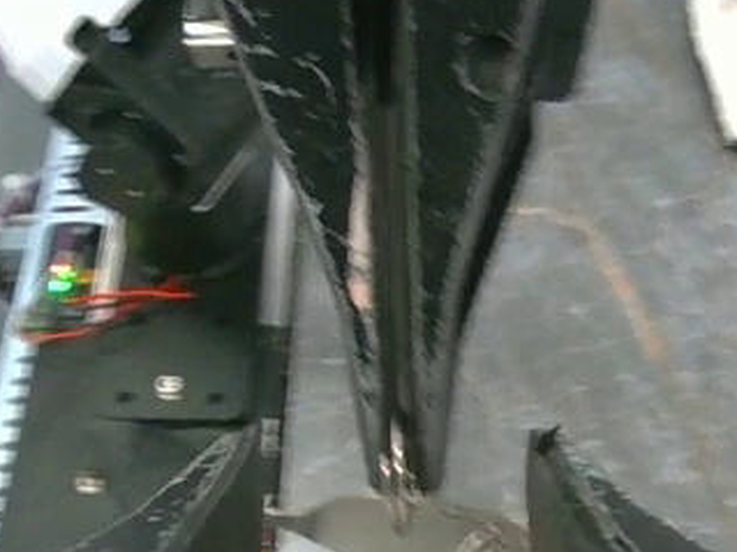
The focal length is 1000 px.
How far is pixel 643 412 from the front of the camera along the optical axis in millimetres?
435

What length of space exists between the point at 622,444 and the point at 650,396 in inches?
1.10

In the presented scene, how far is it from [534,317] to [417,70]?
33.4 cm

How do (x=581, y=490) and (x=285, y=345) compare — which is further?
(x=285, y=345)

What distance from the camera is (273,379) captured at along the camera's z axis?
1.477 feet

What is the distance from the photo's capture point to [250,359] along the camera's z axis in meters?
0.448

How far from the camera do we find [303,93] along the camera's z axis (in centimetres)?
14.7

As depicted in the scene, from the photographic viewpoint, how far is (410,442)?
0.172m

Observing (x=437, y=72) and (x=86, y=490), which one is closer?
(x=437, y=72)

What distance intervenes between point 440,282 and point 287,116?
35 mm

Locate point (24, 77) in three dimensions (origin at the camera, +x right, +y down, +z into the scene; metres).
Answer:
(-0.125, -0.072, 0.373)

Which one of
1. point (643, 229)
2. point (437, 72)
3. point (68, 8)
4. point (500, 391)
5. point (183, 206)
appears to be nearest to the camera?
point (437, 72)

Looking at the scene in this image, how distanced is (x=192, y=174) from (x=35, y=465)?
0.497 feet

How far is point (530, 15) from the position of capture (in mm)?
136

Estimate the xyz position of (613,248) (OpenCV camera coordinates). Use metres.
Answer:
(0.120, -0.013, 0.484)

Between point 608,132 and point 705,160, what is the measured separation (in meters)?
0.052

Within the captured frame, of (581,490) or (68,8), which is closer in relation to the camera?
(581,490)

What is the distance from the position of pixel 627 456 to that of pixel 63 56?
27.6 centimetres

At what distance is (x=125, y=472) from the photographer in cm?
42.5

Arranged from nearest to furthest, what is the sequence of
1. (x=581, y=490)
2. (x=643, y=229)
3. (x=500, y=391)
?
(x=581, y=490) < (x=500, y=391) < (x=643, y=229)

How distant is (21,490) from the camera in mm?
422

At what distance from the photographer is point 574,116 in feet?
1.741

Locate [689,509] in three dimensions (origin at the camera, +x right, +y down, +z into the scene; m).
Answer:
(0.136, 0.098, 0.410)
